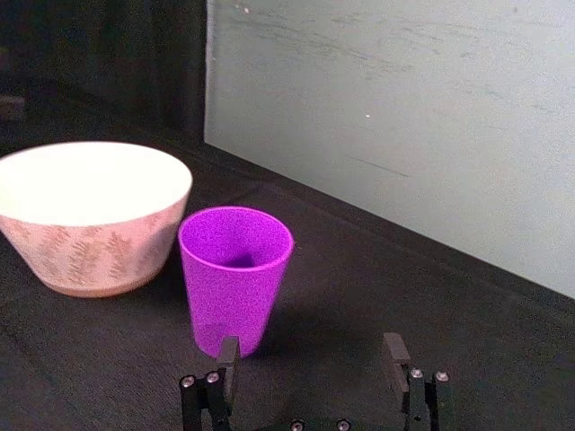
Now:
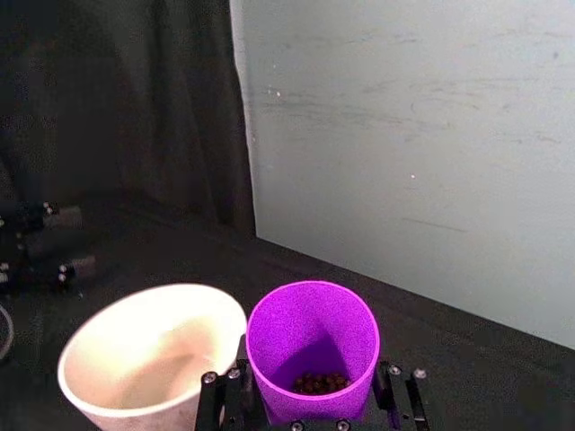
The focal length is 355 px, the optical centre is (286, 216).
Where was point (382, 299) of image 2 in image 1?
[324, 205]
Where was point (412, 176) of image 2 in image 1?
[367, 115]
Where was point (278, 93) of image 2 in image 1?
[246, 9]
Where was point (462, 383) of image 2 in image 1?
[386, 273]
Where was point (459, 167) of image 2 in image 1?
[411, 111]
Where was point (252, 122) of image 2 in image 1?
[214, 39]
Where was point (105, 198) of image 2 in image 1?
[37, 86]
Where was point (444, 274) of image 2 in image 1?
[380, 216]
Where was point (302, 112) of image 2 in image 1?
[268, 34]
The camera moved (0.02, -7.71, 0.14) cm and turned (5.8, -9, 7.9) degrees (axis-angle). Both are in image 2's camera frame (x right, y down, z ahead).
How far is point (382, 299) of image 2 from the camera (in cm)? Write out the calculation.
In image 1: (324, 205)
Lens distortion: small
With the camera's turn undone = (324, 205) rotated by (-5.8, 9, -7.9) degrees = (382, 232)
Parallax in y = 232 - 299 = -67 px
Pixels from centre = 232 - 216 = 16 px
Depth = (focal length * move down - pixels from centre * move ahead) / parallax = (355 * (-7.71) - 16 * 0.14) / (-67) = (-2737.05 - 2.24) / (-67) = -2739.29 / (-67) = 40.9 cm
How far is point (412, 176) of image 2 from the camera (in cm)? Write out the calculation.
In image 1: (367, 115)
Lens distortion: small
With the camera's turn undone = (367, 115) rotated by (-5.8, 9, -7.9) degrees = (412, 135)
Parallax in y = 135 - 176 = -41 px
Pixels from centre = 135 - 216 = -81 px
Depth = (focal length * move down - pixels from centre * move ahead) / parallax = (355 * (-7.71) - (-81) * 0.14) / (-41) = (-2737.05 - (-11.34)) / (-41) = -2725.71 / (-41) = 66.5 cm
